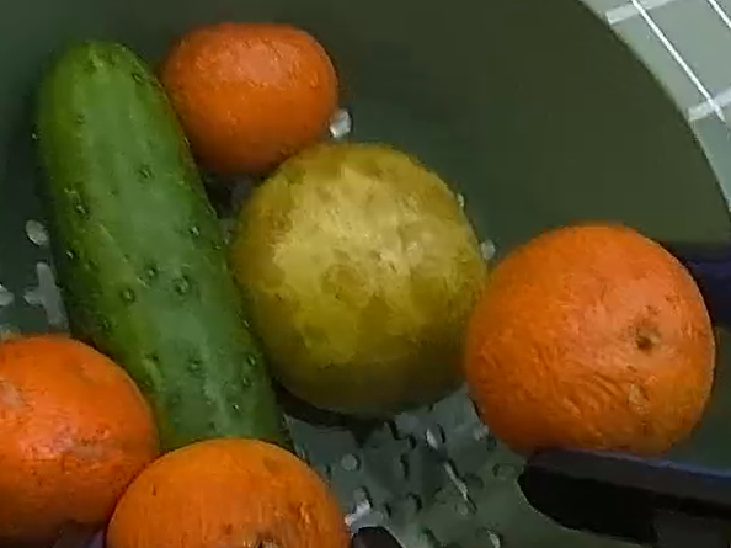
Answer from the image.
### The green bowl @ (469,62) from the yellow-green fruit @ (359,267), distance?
3.2 in

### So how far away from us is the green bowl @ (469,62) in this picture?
9.4 in

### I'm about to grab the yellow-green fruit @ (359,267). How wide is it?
2.2 in

